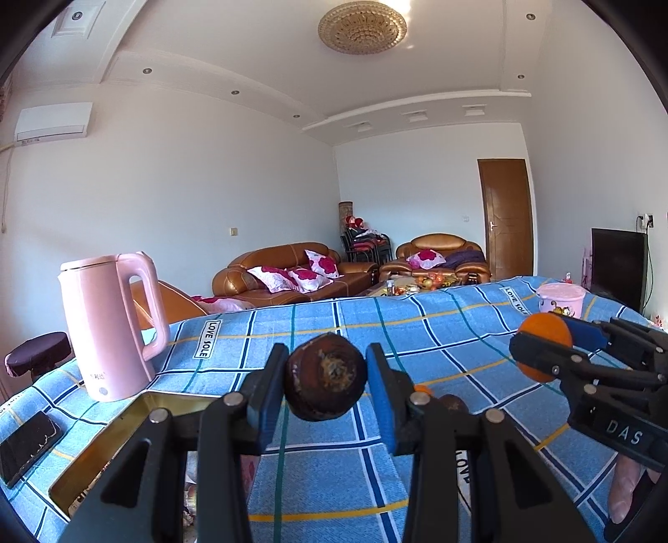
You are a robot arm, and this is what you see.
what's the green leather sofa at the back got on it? the sofa is actually brown, and it has white and pink cushions on it.
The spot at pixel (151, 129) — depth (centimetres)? 170.9 centimetres
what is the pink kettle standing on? the pink kettle is standing on the table with the blue checked cloth.
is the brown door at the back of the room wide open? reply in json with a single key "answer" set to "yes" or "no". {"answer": "no"}
